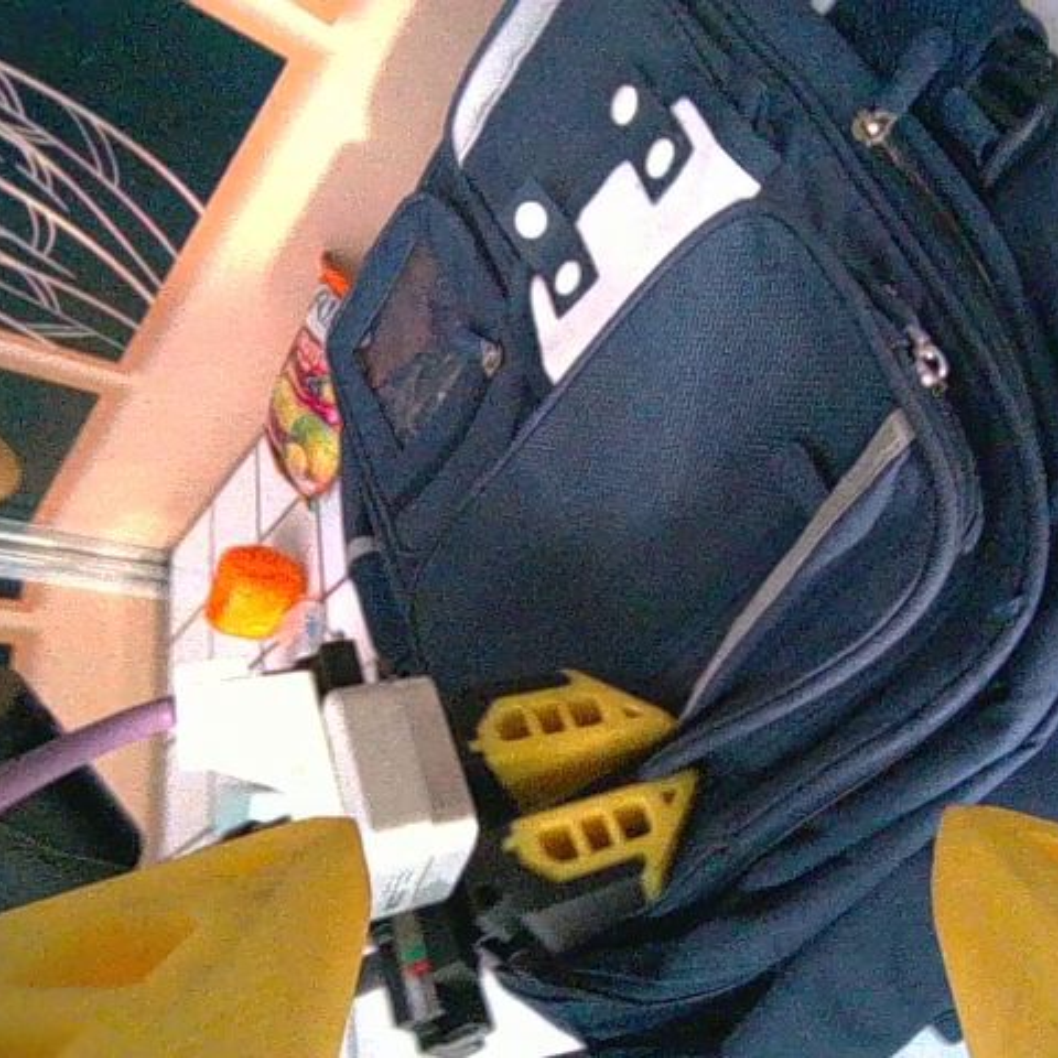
Quick check: is the orange ball more than 20 millimetres wide?
A. No B. Yes
B
State whether the orange ball lies to the right or left of the backpack seen at [750, 342] as seen in the image.
A. right B. left
B
The backpack seen at [750, 342] is where the orange ball needs to go. Does it have to move closer to the camera or farther from the camera?
A. farther B. closer
B
With respect to the picture, does the orange ball head down or up to reach the backpack seen at [750, 342]?
A. up B. down
A
